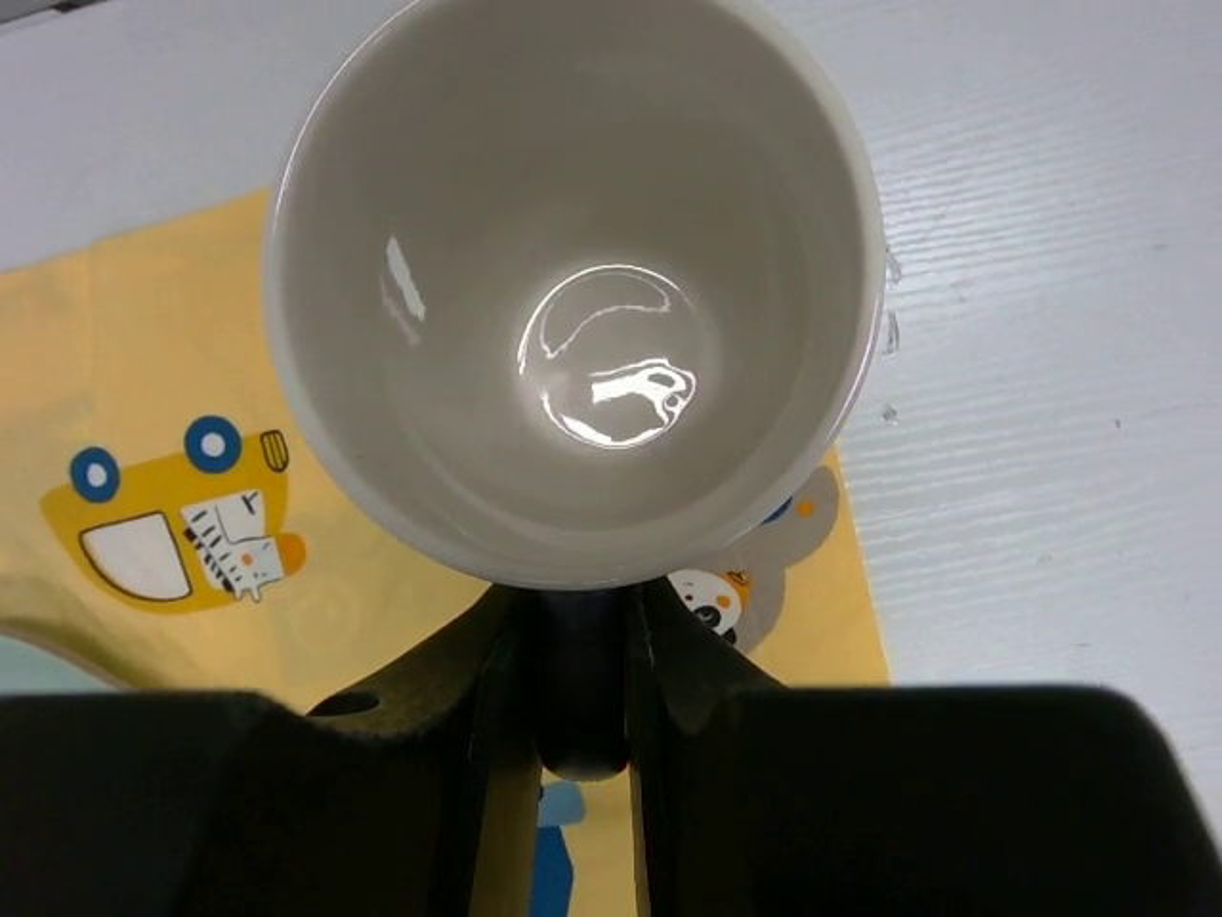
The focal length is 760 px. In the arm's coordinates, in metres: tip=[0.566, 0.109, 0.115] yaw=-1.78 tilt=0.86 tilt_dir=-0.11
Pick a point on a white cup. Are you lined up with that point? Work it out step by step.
White cup: pixel (575, 287)
Spot straight below the gripper: (588, 561)
Gap right in the picture ≈ 0.000 m
Gap up in the picture ≈ 0.051 m
Picture right, in the arm's axes = (cos(yaw), sin(yaw)) = (cos(-1.78), sin(-1.78)) = (-0.208, -0.978)
Picture up, in the arm's axes = (-sin(yaw), cos(yaw)) = (0.978, -0.208)
Move = gap right × picture right + gap up × picture up = 0.000 × (-0.208, -0.978) + 0.051 × (0.978, -0.208) = (0.050, -0.011) m
Goal = tip + move = (0.566, 0.109) + (0.050, -0.011) = (0.616, 0.098) m
Distance to move = √(0.050² + (-0.011)²) = 0.051 m
Lined up (within 0.02 m)? 0.051 ≥ 0.02, so no
